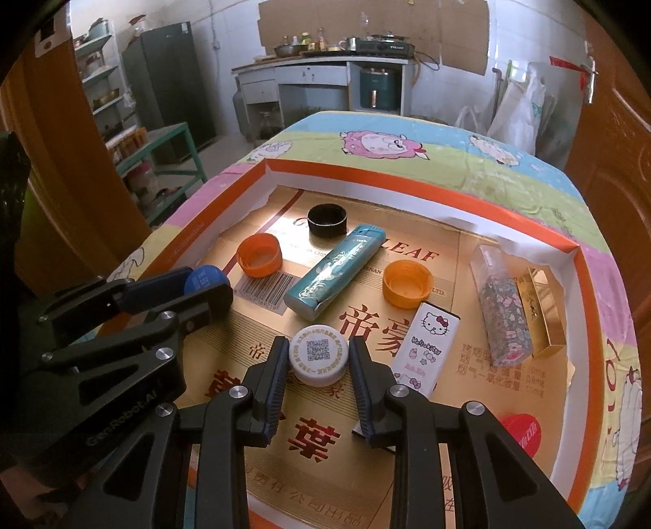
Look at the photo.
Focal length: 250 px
Operator: How far is the white QR-code cap at (x=318, y=355) away from the teal lighter at (x=336, y=271)?
Robot: about 5.0 centimeters
Operator: Distance of the orange-rimmed cardboard tray at (x=405, y=188) from the lens?
Robot: about 18.1 centimeters
Operator: Compute the depth of the Hello Kitty lighter at (x=425, y=349) in camera coordinates.
Robot: about 11.3 centimeters
Operator: Tell me the distance from the viewpoint to the black cap at (x=328, y=221).
Robot: about 19.1 centimeters
Operator: The orange cap at (x=259, y=255) — depth?
Robot: about 16.7 centimeters
Operator: Are the camera and the white QR-code cap at (x=318, y=355) separated by more than 4.8 centimeters? Write 1 for yes and 0 for no.
Robot: 1
